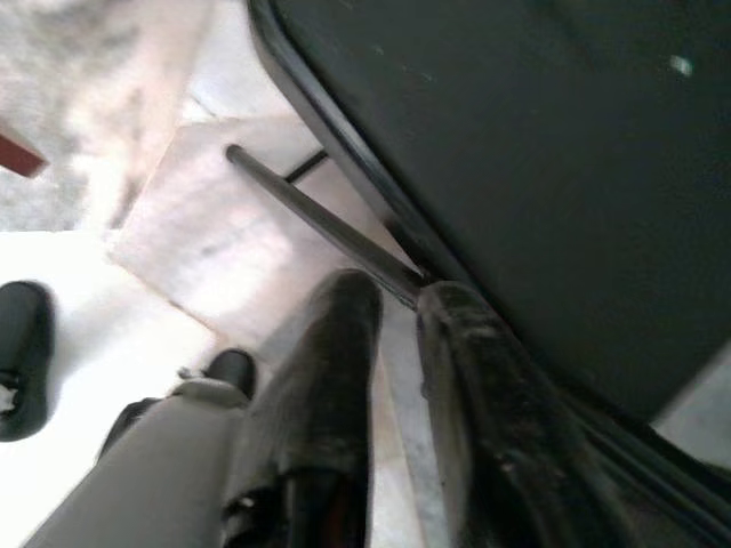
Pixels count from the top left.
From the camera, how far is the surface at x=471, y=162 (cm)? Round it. 27 centimetres
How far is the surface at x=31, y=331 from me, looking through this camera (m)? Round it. 0.59 metres
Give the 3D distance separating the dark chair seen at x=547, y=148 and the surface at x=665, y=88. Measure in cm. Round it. 9 centimetres
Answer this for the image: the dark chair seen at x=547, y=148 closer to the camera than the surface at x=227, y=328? yep
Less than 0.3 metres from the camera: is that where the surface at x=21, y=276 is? nope
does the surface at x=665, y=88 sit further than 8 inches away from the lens yep
